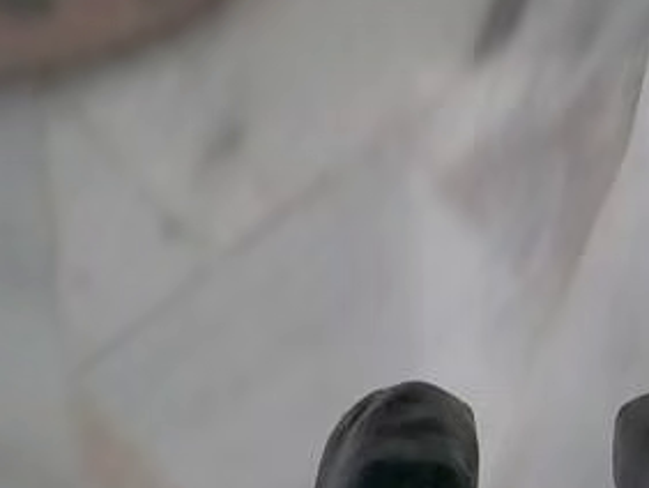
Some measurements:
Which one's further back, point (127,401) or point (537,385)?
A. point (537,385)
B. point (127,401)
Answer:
B. point (127,401)
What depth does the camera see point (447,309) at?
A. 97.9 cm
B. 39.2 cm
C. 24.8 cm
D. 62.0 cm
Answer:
D. 62.0 cm
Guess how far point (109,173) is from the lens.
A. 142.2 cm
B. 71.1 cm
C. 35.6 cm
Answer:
B. 71.1 cm
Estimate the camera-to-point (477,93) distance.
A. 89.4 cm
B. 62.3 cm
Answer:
B. 62.3 cm
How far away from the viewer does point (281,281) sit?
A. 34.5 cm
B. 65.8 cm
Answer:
B. 65.8 cm
